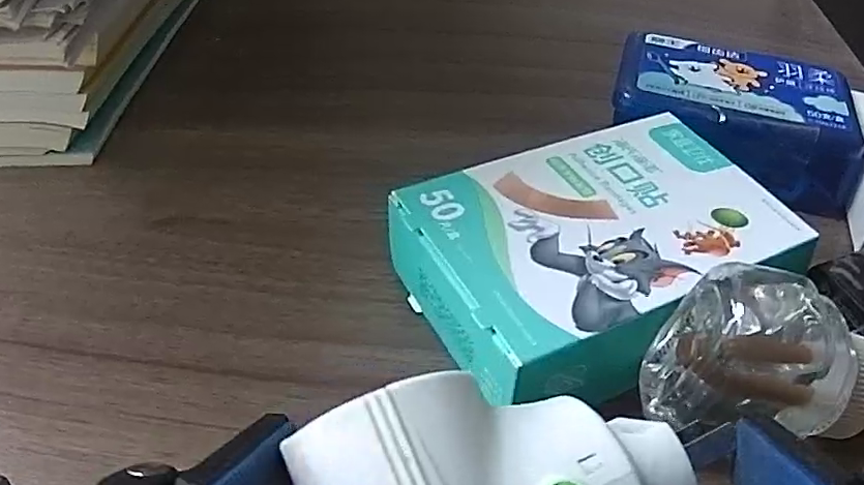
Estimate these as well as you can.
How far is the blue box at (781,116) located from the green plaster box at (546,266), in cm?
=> 11.3 centimeters
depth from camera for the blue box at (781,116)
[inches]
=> 9.7 inches
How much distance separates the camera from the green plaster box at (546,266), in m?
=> 0.186 meters
